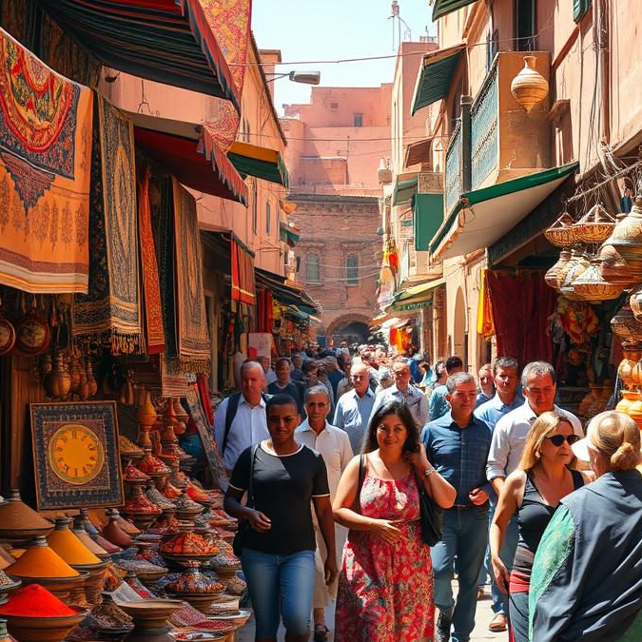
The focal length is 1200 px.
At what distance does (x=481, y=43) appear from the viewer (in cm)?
1578

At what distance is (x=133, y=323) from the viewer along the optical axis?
6.33 meters

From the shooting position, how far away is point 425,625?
6.04 meters

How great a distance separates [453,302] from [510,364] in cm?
1417

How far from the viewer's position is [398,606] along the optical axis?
596cm

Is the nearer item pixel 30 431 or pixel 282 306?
pixel 30 431

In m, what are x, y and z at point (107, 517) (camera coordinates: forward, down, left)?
(7.12, 1.16, 1.26)

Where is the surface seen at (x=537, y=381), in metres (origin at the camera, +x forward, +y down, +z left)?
(6.77, 0.34, -1.22)

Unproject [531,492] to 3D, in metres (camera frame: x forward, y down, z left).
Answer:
(5.15, 0.73, -0.90)

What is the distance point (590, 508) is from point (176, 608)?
7.86 ft

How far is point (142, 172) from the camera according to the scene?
747cm

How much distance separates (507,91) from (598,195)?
9.22 feet

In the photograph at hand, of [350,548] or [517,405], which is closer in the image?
[350,548]

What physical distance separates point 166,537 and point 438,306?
2185 centimetres

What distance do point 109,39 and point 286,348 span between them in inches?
1003

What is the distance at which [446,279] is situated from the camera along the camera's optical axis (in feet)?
77.7

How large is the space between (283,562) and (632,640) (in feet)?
8.44

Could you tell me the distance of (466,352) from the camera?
20945 mm

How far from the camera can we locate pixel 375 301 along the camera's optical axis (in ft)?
193

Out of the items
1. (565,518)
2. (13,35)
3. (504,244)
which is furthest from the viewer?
(504,244)

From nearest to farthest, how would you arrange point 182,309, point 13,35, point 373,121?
point 13,35, point 182,309, point 373,121

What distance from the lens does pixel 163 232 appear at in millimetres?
8071

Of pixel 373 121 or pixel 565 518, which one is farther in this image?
pixel 373 121
